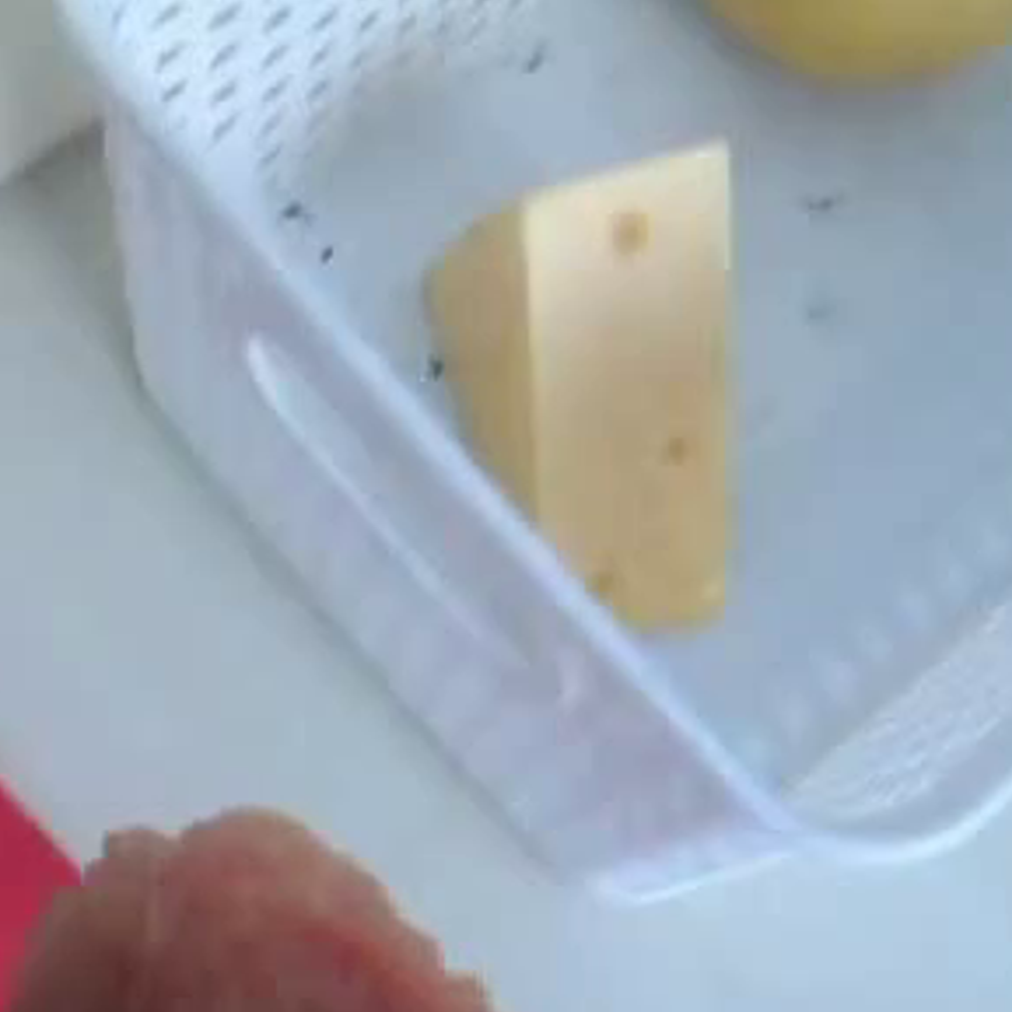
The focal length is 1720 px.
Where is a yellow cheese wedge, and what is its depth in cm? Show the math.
Location: (579, 302)
Endpoints: (456, 388), (726, 388)
Span in pixels = 726 - 456 = 270 px
True span ≈ 4.2 cm
Depth = focal length · true span / span in pixels = 1720 · 4.2 / 270 = 26.8 cm
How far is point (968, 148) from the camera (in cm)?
30.5
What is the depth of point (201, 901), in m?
0.107
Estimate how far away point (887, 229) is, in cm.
30.0
